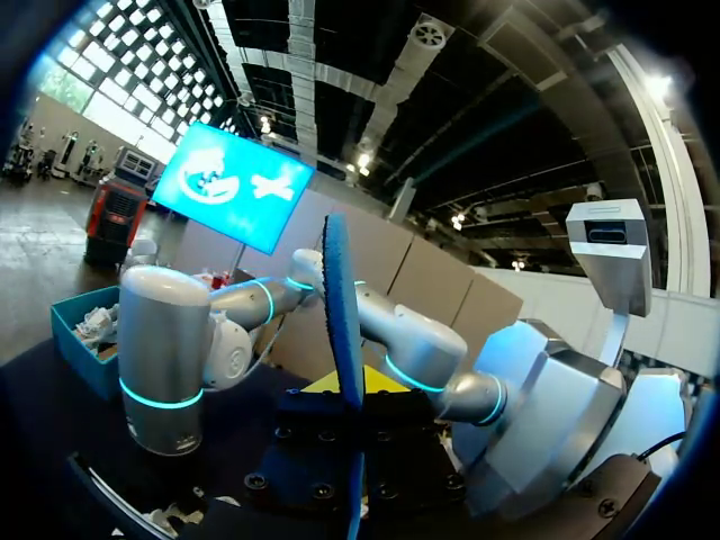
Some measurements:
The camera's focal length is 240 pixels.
What distance is point (339, 210) from the camera at? No need to be exact.
Answer:
2.2 m
please estimate depth for point (394, 171)
No need to be exact.
Answer:
7.8 m
How far is point (356, 248) from me, looking through this camera? No need to be exact.
Answer:
2.2 m
